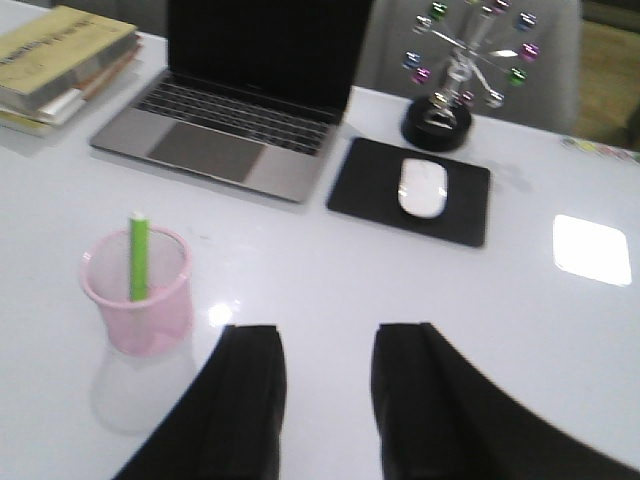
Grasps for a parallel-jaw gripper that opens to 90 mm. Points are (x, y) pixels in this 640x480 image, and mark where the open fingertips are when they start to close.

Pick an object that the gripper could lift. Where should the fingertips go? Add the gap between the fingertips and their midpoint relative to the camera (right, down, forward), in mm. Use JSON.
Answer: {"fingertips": [[390, 186], [448, 200]], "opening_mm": 78, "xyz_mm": [138, -47, 659]}

